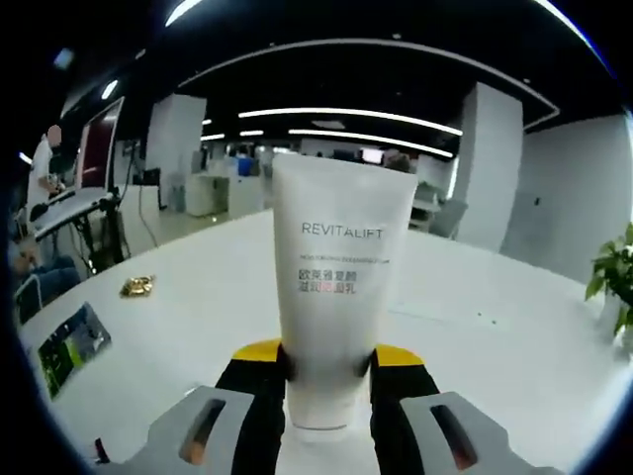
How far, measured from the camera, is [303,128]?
420.3 cm

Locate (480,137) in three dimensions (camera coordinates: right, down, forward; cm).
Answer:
(181.7, -134.2, 177.8)

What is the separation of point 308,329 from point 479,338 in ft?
1.00

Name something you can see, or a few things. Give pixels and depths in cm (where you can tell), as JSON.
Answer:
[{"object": "white tube", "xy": [336, 297], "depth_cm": 7.0}, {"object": "potted plant", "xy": [615, 282]}]

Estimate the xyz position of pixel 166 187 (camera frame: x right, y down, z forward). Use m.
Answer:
(-3.137, -1.169, 3.009)

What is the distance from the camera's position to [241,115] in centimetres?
393.5

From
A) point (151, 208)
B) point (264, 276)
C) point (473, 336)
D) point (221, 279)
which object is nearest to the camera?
point (473, 336)

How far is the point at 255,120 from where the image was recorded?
161.85 inches

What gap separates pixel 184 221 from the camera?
2.75m

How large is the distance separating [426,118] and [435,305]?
14.676 ft

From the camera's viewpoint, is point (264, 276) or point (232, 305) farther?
point (264, 276)

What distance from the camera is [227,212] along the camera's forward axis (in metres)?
3.31

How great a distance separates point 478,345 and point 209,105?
5.33 m

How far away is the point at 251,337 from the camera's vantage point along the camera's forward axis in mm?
212

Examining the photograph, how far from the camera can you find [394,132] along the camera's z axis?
12.802 feet

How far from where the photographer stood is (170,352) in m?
0.16

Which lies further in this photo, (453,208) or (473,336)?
(453,208)

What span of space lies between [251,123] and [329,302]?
17.712 feet
